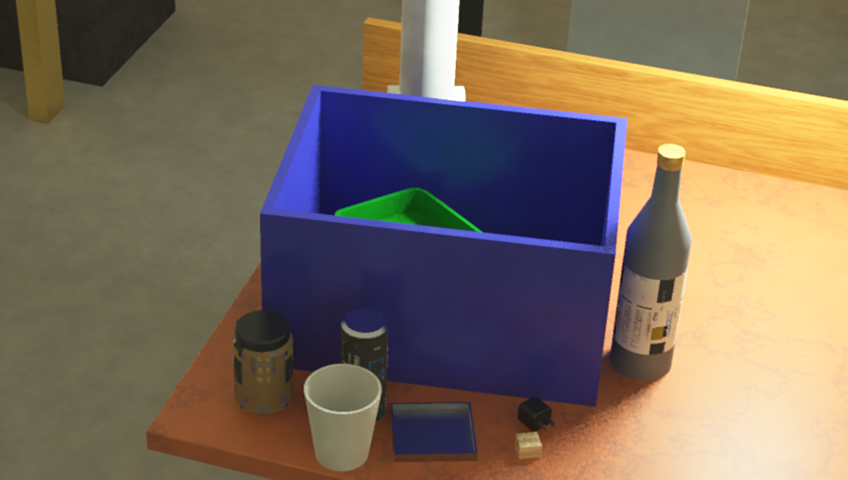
Seen from the camera, pixel (x=21, y=22) lies further off than the cup near (x=342, y=430) by about 197 cm.
The straight-line distance between pixel (x=364, y=93) and the block near (x=528, y=445) is 51 cm.
The depth of pixel (x=665, y=13) is 351 cm.
Relative to the camera, the block near (x=528, y=445) sits at a depth of 183 cm.
In camera coordinates, the charger near (x=535, y=414) has a depth of 186 cm.
distance from pixel (x=350, y=136) to the charger near (x=535, y=414) is roughly 46 cm
Pixel (x=364, y=93) sits 207 cm from the camera.
The range from the camera to the bottle near (x=653, y=277) is 188 cm.
